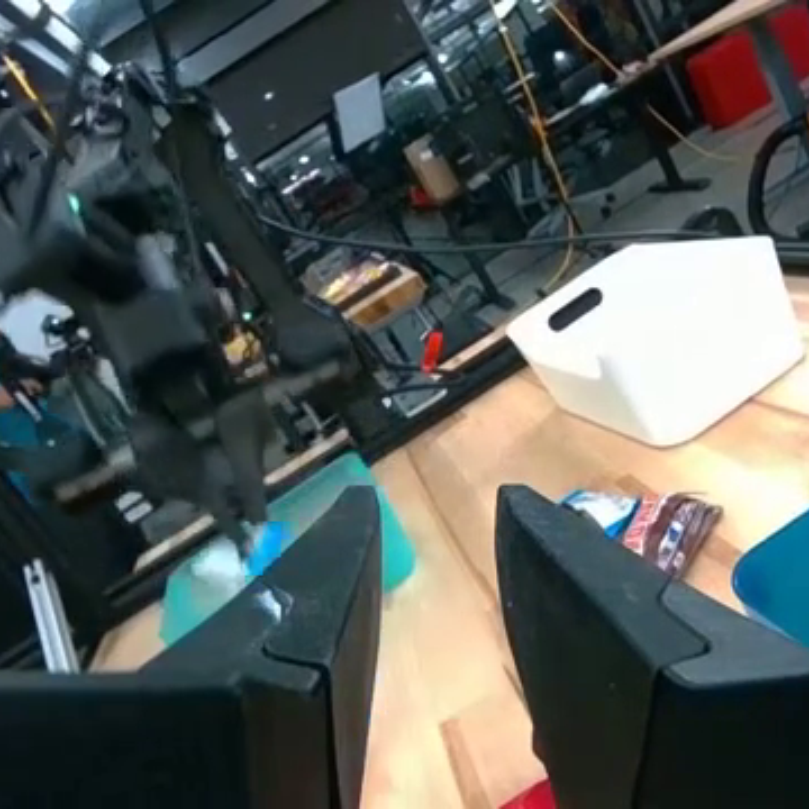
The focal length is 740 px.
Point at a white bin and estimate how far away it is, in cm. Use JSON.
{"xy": [661, 338], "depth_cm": 44.7}
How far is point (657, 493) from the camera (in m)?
0.44
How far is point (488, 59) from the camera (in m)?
4.40
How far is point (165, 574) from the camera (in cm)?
79.2
